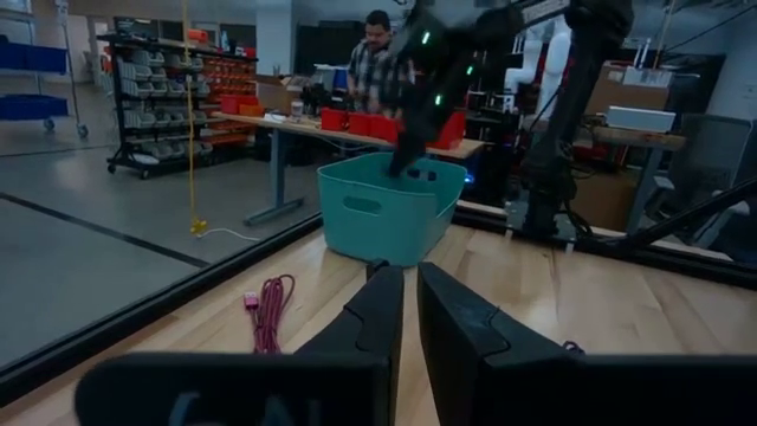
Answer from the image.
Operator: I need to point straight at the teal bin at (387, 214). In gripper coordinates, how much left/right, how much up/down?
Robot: 0.1in to the left; 4.6in down
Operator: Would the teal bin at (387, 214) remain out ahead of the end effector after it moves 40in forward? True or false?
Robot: False
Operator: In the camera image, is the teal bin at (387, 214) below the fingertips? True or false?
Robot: False
